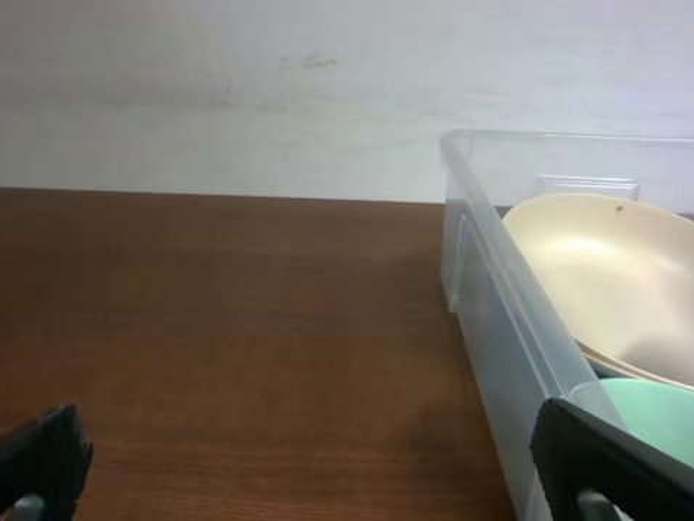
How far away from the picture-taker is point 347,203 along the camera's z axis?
0.609m

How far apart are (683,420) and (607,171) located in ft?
0.827

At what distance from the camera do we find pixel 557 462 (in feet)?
0.297

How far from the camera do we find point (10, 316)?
0.378 meters

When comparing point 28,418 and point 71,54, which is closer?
point 28,418

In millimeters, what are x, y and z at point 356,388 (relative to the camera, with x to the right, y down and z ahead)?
(6, 90, 332)

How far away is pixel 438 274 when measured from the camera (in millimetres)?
470

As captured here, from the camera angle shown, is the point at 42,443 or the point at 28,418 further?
the point at 28,418

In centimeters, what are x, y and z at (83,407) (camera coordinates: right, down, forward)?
(-17.7, 9.8, 30.1)

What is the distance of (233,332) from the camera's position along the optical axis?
1.233 feet

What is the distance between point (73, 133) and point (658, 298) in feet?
2.148

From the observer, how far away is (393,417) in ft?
1.022

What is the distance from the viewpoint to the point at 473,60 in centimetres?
53.7

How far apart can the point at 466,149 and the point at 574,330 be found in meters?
0.176

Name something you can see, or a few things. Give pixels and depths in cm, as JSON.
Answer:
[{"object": "cream bowl", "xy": [632, 290], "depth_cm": 39.8}]

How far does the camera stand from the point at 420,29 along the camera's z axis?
1.705ft

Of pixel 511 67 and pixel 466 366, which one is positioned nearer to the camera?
pixel 466 366

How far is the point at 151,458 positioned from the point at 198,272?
8.24 inches
